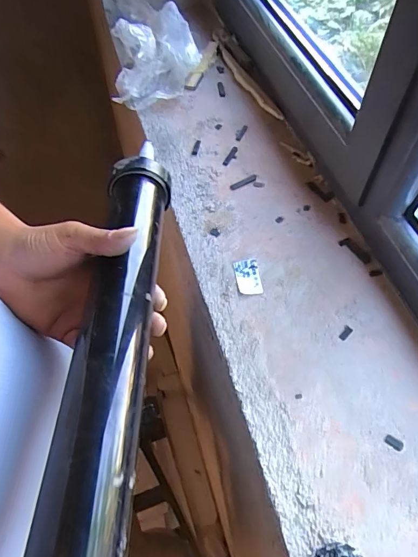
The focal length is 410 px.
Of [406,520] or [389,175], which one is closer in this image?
[406,520]

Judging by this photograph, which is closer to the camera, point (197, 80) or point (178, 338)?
point (197, 80)

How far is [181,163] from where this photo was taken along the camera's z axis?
640 mm

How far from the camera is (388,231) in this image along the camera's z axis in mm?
497

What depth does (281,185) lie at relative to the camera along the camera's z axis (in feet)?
2.02

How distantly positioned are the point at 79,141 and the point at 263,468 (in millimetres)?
1808

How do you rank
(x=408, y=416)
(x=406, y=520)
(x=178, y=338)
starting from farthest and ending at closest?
(x=178, y=338), (x=408, y=416), (x=406, y=520)

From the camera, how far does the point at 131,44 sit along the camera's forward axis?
71.7cm

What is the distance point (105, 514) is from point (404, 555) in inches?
11.82

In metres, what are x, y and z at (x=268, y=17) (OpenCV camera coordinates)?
(0.099, -0.432, 0.670)

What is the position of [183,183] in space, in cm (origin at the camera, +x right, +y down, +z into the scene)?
(-3.8, -14.3, 61.4)

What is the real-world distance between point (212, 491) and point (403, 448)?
6.483ft

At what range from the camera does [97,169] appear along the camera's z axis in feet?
6.31

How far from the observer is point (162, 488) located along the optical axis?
3.600 feet

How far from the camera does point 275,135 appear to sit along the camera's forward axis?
67.8cm

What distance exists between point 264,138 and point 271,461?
0.49m

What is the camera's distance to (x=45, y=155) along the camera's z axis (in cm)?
204.4

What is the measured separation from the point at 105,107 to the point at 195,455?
179.6 cm

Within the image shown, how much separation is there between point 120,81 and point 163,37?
0.413ft

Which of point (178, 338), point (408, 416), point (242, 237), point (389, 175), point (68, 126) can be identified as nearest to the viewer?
point (408, 416)

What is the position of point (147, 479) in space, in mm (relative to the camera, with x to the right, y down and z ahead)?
(-161, 530, 1083)

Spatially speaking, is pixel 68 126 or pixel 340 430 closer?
pixel 340 430

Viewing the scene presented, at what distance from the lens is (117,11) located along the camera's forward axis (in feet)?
2.86
